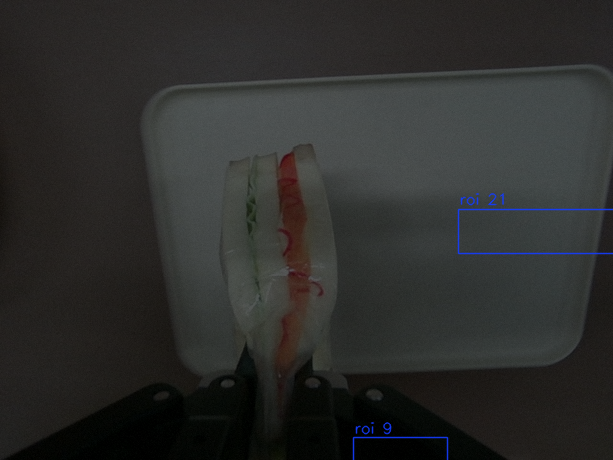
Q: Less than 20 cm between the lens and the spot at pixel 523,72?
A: No
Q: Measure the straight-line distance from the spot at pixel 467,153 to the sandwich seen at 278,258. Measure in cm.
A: 23.5 cm
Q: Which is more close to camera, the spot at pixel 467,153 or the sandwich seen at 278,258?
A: The sandwich seen at 278,258
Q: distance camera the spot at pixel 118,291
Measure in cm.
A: 34.6 cm
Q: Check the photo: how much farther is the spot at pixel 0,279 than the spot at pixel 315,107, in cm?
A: 4.5 cm
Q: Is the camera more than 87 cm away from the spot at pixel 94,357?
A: No
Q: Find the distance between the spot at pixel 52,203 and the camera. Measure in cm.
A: 32.5 cm
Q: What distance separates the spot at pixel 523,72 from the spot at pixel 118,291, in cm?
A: 39.5 cm
